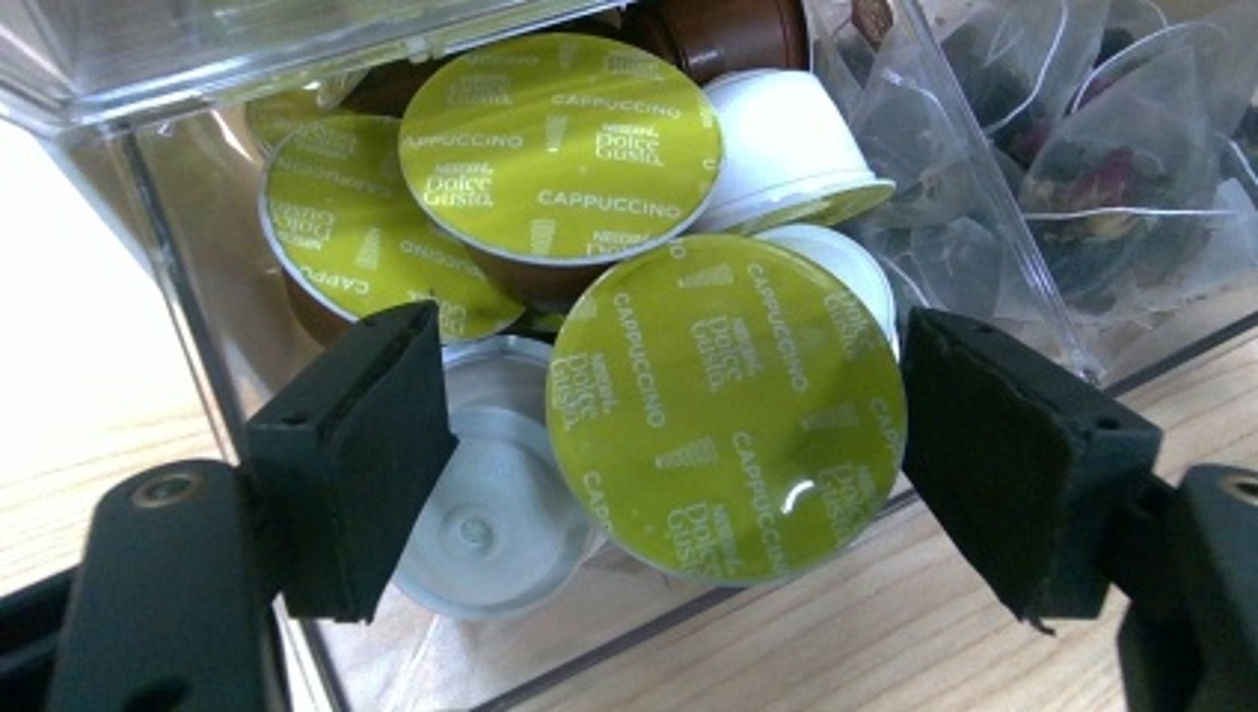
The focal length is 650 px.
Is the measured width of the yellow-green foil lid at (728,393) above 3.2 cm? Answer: Yes
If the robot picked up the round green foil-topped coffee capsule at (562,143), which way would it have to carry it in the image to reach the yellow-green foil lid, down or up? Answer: Down
